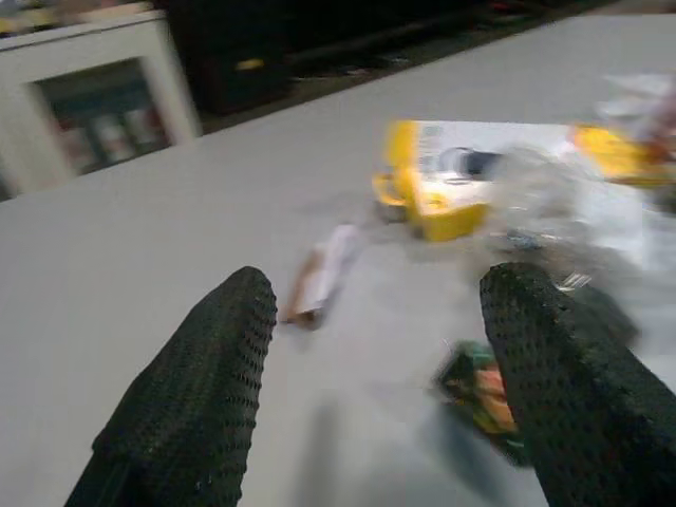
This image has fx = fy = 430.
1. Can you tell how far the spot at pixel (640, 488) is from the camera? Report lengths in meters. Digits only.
0.055
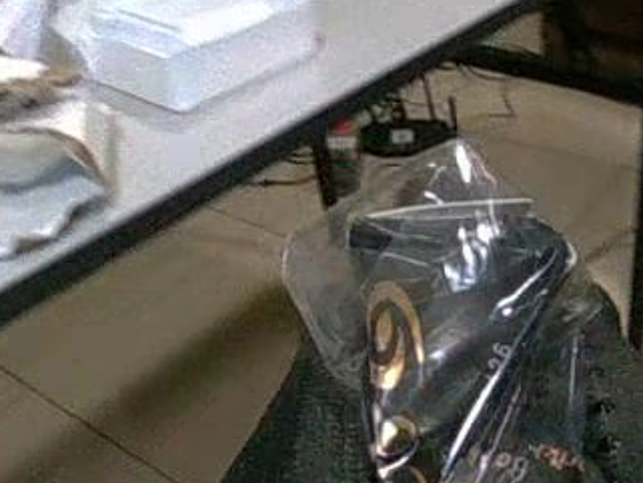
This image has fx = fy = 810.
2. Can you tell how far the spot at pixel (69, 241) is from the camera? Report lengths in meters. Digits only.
0.338
